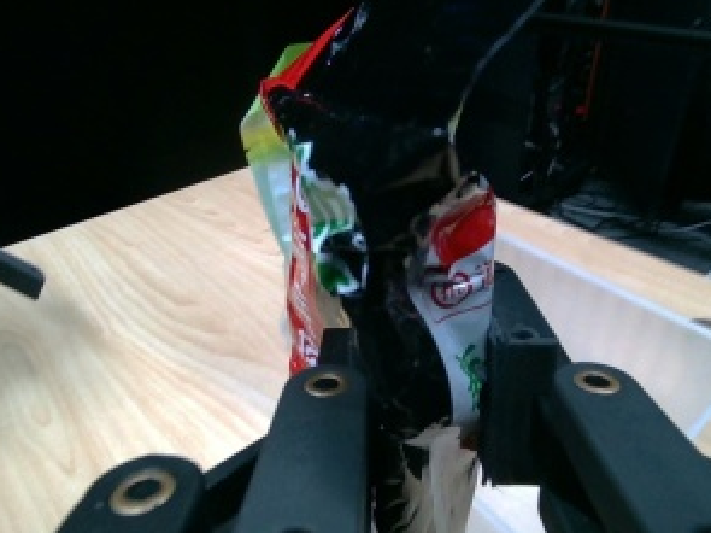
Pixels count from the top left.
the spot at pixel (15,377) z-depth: 382 millimetres.
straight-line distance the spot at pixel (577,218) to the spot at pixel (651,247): 290 millimetres.
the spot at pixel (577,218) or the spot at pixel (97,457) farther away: The spot at pixel (577,218).
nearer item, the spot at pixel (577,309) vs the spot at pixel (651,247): The spot at pixel (577,309).
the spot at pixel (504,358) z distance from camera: 73 millimetres.
